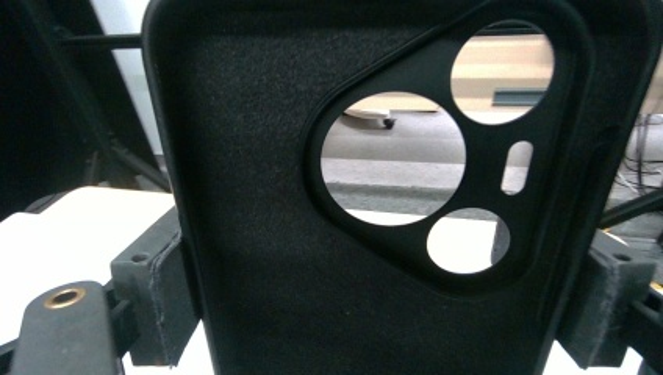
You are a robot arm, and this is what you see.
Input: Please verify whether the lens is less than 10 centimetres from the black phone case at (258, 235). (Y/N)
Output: Y
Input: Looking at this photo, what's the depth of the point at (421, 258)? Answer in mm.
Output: 74
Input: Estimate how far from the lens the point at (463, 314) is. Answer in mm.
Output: 77
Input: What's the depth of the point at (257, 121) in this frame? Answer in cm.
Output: 6.3
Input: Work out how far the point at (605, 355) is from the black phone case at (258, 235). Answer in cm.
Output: 7.6
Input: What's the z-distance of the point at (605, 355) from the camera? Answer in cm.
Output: 6.9
